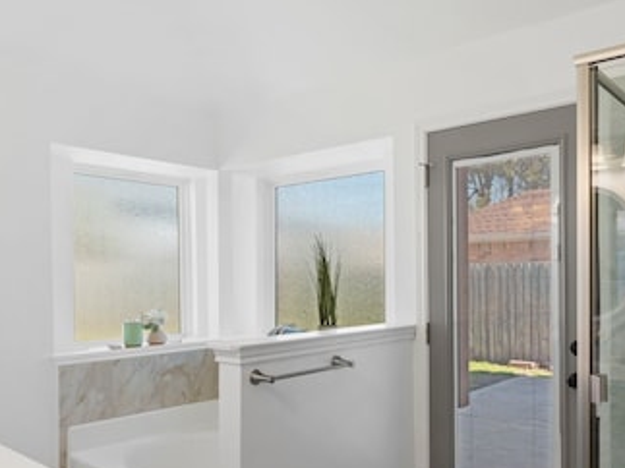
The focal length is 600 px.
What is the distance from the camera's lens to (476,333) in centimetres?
254

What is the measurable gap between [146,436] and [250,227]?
4.53 feet

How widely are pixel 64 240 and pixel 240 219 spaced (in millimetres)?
1072

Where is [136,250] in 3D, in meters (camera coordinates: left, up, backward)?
(1.01, -0.11, -3.59)

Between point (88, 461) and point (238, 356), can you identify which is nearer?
point (238, 356)

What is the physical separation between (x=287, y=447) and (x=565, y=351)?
1.15 m

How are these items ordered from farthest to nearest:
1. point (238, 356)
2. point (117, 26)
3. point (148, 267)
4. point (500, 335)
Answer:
point (148, 267)
point (117, 26)
point (500, 335)
point (238, 356)

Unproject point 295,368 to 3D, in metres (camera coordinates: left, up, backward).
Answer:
(0.06, -0.50, -2.16)

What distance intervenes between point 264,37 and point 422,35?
2.67 feet

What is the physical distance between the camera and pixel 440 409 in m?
2.60

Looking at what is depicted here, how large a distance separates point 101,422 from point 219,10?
2092mm

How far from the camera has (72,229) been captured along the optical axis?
326 centimetres

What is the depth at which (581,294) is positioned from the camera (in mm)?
1580

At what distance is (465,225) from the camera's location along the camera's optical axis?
2619 millimetres

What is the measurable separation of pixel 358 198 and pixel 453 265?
91cm

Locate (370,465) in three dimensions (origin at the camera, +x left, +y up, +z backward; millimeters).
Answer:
(-249, -990, -2456)

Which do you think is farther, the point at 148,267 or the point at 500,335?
the point at 148,267

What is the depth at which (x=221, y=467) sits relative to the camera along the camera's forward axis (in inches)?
79.1

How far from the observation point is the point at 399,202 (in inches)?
111

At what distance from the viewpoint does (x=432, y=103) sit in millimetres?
2723

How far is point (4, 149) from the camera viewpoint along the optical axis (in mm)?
2868

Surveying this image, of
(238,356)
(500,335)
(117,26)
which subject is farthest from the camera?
(117,26)

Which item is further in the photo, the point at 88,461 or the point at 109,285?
the point at 109,285
